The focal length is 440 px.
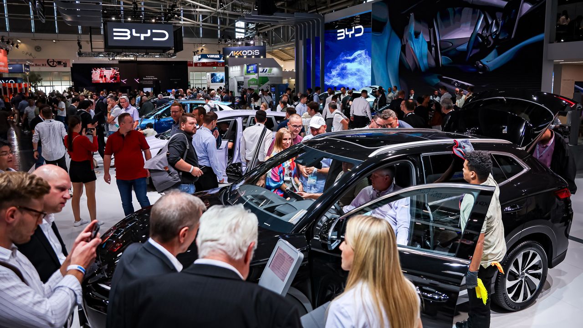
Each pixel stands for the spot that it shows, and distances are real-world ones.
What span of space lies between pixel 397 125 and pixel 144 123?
8531 mm

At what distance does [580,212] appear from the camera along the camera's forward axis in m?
6.58

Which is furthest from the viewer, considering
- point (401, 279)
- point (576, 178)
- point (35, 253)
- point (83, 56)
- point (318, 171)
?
point (83, 56)

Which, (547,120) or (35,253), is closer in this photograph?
(35,253)

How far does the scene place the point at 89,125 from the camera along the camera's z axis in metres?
7.70

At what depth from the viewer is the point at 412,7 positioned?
17.9 m

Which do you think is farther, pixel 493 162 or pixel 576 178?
pixel 576 178

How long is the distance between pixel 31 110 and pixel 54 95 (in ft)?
30.1

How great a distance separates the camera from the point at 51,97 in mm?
21422

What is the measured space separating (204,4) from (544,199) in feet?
113

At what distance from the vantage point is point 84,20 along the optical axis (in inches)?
425

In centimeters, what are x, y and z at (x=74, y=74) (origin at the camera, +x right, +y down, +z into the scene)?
(-1775, -732, 3631)

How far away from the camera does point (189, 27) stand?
40938 mm

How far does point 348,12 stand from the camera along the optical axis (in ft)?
70.9

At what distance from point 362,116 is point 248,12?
23.7 metres

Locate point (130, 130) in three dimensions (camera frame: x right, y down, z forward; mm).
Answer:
(-1979, -407, 5473)

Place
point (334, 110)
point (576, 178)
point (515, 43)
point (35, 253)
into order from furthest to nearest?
1. point (515, 43)
2. point (334, 110)
3. point (576, 178)
4. point (35, 253)

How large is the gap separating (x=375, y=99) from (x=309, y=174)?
13.5m

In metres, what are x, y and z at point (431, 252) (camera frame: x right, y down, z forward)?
(0.89, 0.57, 2.83)

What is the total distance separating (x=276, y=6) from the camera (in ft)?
101

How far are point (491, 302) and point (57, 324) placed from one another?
3.39m

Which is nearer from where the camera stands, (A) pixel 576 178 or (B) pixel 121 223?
(B) pixel 121 223

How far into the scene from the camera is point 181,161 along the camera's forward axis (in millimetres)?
5129
